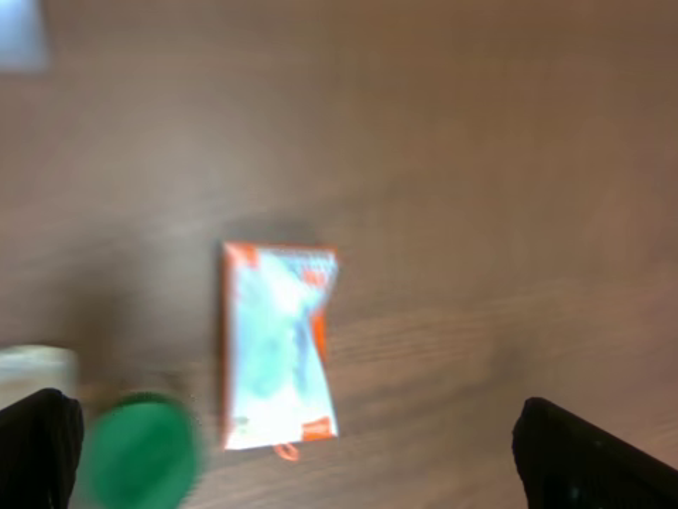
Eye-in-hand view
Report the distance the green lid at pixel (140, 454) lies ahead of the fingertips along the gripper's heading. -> 10 cm
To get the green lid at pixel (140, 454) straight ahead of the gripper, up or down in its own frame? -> down
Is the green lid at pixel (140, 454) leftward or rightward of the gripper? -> left
